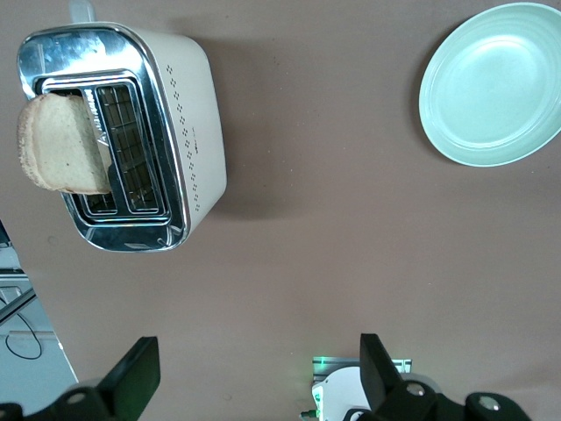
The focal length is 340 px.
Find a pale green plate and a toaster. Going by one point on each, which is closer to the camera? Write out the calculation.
Pale green plate: pixel (489, 96), depth: about 45.8 cm
Toaster: pixel (145, 85), depth: about 33.3 cm
Depths: 33.3 < 45.8
Answer: toaster
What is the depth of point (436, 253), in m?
0.569
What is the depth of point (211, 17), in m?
0.465
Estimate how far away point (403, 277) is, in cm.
59.5
